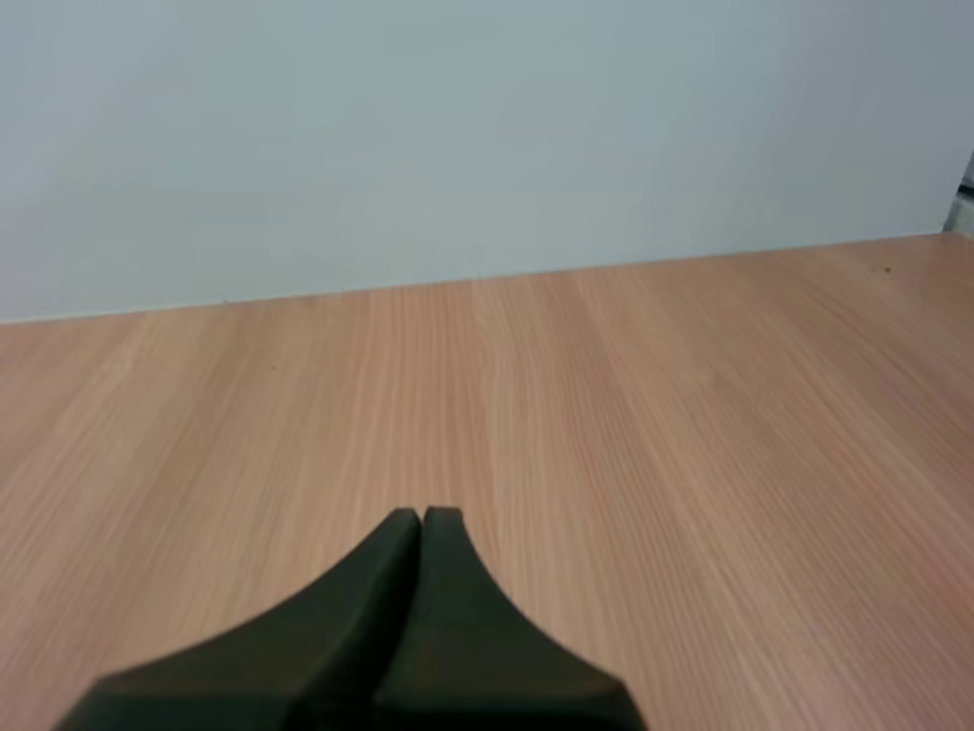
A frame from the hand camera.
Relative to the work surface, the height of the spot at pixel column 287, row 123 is 13.3 cm.
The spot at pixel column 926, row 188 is 4.3 cm above the work surface.
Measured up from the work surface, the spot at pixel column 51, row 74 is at 17.4 cm.
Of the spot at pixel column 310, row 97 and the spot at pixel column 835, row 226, the spot at pixel column 310, row 97 is higher.
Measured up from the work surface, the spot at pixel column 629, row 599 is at 0.0 cm.
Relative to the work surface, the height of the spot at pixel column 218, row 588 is 0.0 cm.
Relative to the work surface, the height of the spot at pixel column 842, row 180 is 5.6 cm.
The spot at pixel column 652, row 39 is 16.7 cm above the work surface.
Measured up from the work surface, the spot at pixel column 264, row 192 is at 8.7 cm.
